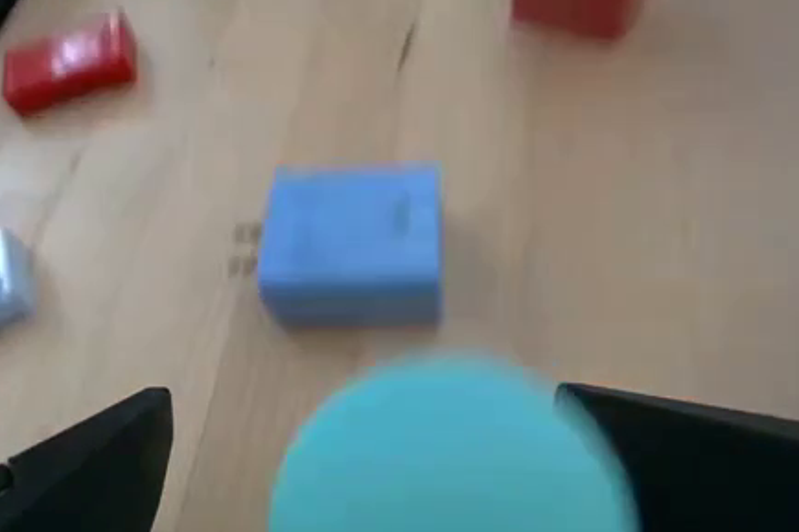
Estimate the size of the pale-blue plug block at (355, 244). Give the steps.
True size ≈ 5.5 cm
Edges: (260, 244), (440, 244)
Apparent size = 440 - 260 = 180 px
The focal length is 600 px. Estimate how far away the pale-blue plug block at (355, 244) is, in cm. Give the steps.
Distance from the camera = focal length · true size / apparent size = 600 · 5.5 / 180 = 18.3 cm
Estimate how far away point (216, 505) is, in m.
0.180
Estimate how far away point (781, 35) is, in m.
0.215
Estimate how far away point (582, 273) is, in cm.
18.9
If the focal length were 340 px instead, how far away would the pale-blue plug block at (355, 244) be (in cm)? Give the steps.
Distance from the camera = focal length · true size / apparent size = 340 · 5.5 / 180 = 10.4 cm
